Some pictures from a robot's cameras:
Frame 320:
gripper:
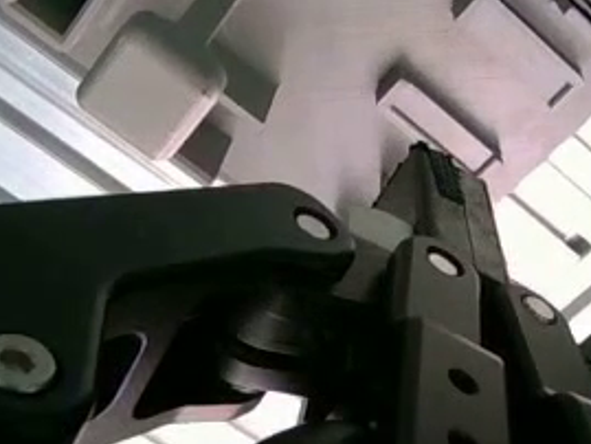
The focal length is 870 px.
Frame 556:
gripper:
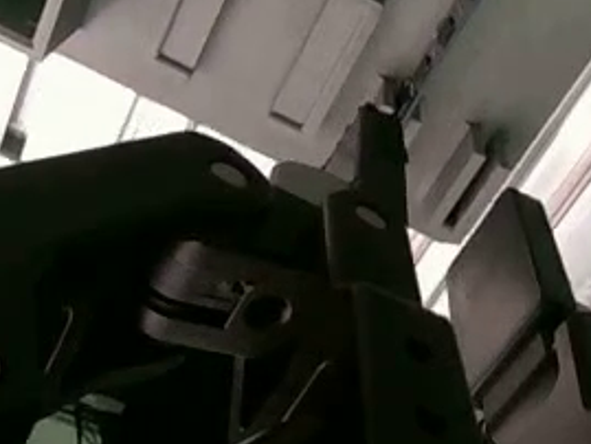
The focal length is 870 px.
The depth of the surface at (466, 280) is 0.157 meters.
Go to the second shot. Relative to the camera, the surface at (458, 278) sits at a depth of 0.160 meters.
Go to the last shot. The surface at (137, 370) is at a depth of 0.108 meters.
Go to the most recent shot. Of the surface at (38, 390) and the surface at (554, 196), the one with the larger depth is the surface at (554, 196).
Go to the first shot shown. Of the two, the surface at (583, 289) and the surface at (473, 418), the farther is the surface at (583, 289).
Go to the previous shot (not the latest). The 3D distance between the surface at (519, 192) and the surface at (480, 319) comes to 0.289 meters.
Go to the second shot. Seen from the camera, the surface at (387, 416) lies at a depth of 0.083 meters.
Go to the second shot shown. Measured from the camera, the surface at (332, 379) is 0.092 meters away.
